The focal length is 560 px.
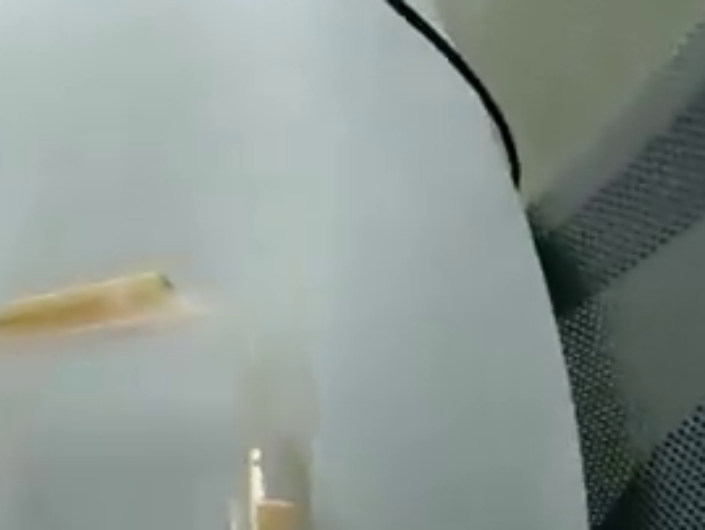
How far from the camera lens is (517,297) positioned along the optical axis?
0.709ft

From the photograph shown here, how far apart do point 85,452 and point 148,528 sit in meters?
0.041

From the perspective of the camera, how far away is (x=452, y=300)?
0.707 ft

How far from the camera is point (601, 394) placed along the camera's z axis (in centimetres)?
21.8

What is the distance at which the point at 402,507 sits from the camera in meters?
0.179

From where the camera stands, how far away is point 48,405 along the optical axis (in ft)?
0.648

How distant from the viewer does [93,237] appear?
0.773ft

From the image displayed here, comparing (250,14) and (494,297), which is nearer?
(494,297)

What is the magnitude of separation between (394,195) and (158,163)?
11.2 cm

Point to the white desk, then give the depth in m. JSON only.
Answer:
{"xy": [187, 90], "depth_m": 0.278}

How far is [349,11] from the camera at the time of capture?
303mm

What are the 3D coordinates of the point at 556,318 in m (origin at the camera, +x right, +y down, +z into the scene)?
(0.094, 0.021, 0.241)

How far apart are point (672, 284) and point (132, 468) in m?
0.218

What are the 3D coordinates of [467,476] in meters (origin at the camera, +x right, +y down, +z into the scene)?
(0.043, 0.072, 0.184)

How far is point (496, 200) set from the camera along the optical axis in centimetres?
23.8

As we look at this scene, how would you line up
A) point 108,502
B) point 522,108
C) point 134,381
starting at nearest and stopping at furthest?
point 108,502
point 134,381
point 522,108

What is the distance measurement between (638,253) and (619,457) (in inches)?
3.24

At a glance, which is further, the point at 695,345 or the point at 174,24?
the point at 174,24
